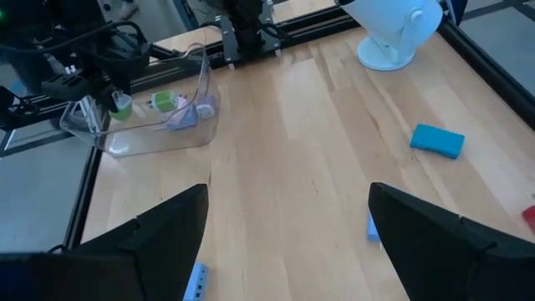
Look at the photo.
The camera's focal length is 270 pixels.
Getting the fingertips onto the red block requires moving 0.296 metres to the right, 0.126 metres down and 0.173 metres forward.
